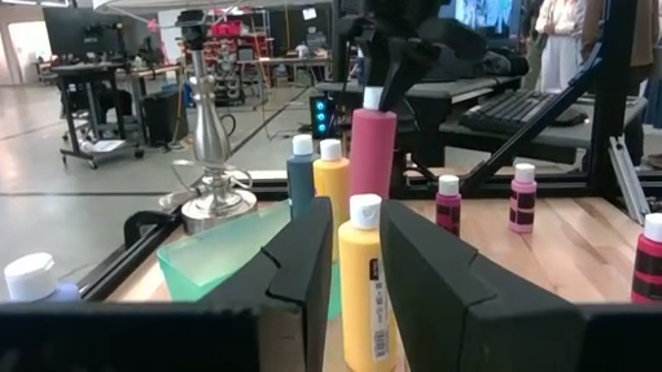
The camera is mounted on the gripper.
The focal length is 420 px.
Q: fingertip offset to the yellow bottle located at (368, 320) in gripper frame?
0.032 m right; 0.212 m down; 0.190 m forward.
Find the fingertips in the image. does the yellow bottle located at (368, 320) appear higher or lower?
Lower.
